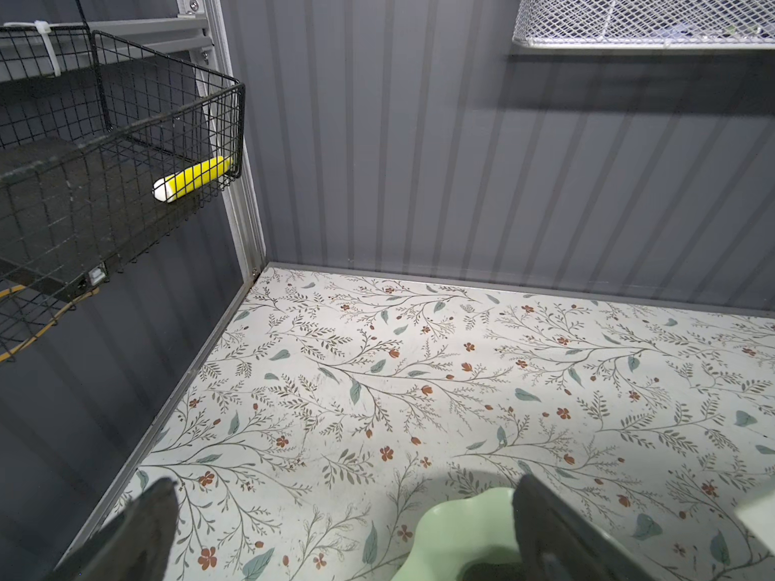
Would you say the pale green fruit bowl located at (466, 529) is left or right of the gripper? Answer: Right, no doubt.
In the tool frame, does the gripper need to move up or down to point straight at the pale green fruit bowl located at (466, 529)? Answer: You'd move down.
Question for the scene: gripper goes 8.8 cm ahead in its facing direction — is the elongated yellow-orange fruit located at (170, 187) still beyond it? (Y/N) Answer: Y
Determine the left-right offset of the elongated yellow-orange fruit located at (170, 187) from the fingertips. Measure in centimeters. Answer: Something like 12.6 cm to the left.
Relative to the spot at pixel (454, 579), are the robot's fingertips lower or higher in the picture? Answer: The robot's fingertips are higher in the picture.
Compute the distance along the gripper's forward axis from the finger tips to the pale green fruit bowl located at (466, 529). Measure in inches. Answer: 4.7 in in the pointing direction.
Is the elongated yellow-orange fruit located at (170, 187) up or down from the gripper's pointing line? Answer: The gripper should go up.
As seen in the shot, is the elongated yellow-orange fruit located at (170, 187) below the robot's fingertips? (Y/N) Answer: N.
